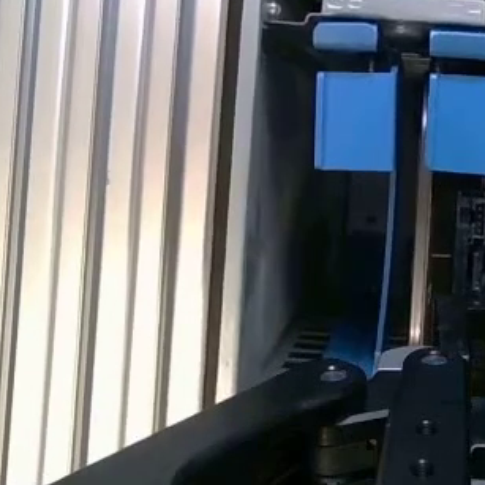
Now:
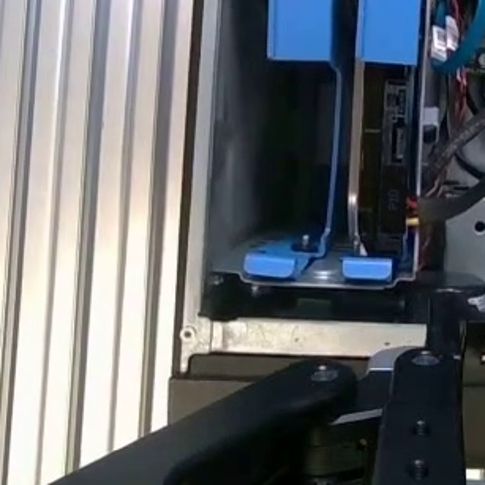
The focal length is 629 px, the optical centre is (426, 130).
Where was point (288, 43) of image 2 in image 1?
[339, 151]
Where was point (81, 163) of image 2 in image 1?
[82, 227]
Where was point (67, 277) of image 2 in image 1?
[66, 356]
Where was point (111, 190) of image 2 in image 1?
[116, 258]
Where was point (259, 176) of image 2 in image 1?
[291, 271]
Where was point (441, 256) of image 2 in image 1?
out of view
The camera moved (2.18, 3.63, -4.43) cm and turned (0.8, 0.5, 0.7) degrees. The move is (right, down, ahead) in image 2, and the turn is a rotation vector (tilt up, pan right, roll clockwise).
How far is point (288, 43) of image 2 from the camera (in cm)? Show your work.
In image 1: (339, 151)
Lens distortion: small
With the camera's turn undone = (339, 151) rotated by (-0.8, -0.5, -0.7) degrees = (334, 161)
Shift in y = 161 - 43 = 118 px
Pixels from centre = 161 - 130 = 31 px
Depth = (focal length * move down - pixels from centre * move ahead) / shift = (629 * 3.63 - 31 * (-4.43)) / 118 = (2283.27 - (-137.33)) / 118 = 2420.6 / 118 = 20.5 cm
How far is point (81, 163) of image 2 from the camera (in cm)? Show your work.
In image 1: (82, 227)
Lens distortion: small
With the camera's turn undone = (82, 227) rotated by (-0.8, -0.5, -0.7) degrees = (75, 241)
Shift in y = 241 - 163 = 78 px
Pixels from centre = 241 - 130 = 111 px
Depth = (focal length * move down - pixels from centre * move ahead) / shift = (629 * 3.63 - 111 * (-4.43)) / 78 = (2283.27 - (-491.73)) / 78 = 2775 / 78 = 35.6 cm
